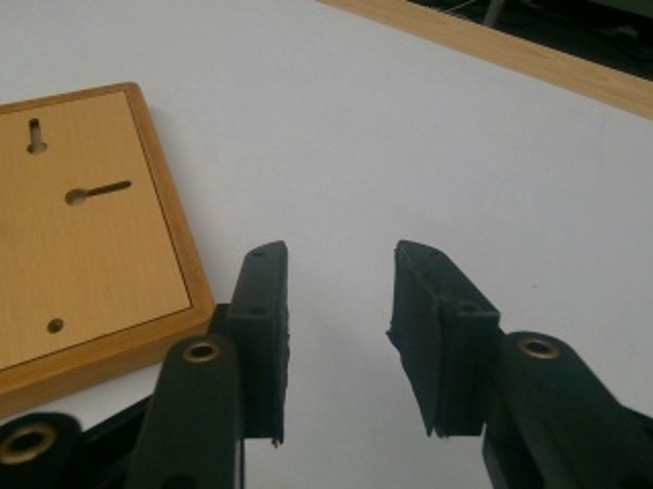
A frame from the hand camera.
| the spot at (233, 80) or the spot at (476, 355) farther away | spot at (233, 80) |
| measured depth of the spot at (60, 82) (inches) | 11.2 |
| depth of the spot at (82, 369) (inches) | 6.2 |
